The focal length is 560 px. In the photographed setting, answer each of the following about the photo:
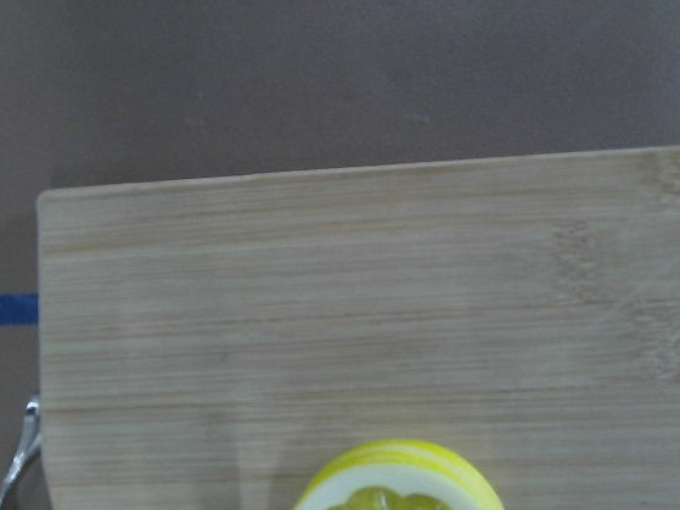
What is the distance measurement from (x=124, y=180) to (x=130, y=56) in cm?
4.2

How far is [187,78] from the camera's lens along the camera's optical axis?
186mm

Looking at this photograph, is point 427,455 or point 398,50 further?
point 398,50

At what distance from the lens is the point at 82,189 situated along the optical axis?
0.572ft

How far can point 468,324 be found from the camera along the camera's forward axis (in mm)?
167

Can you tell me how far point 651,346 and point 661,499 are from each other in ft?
0.145

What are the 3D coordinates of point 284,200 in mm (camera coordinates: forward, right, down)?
(170, -17, -17)

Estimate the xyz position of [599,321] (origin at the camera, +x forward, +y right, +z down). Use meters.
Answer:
(0.165, 0.076, 0.020)

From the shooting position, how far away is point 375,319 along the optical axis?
0.168m

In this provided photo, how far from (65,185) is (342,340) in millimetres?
107

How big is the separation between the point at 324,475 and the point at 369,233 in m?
0.070

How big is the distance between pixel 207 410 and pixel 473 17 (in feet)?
0.490

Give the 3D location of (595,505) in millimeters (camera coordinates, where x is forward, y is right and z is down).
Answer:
(165, 74, 73)

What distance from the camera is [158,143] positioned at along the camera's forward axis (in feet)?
0.612

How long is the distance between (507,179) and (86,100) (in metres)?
0.140

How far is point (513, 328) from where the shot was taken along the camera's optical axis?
16.6 cm

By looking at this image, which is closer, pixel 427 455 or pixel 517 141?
pixel 427 455

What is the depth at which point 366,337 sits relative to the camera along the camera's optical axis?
168 millimetres

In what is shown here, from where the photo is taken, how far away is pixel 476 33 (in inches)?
7.10

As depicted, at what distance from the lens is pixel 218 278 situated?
171mm
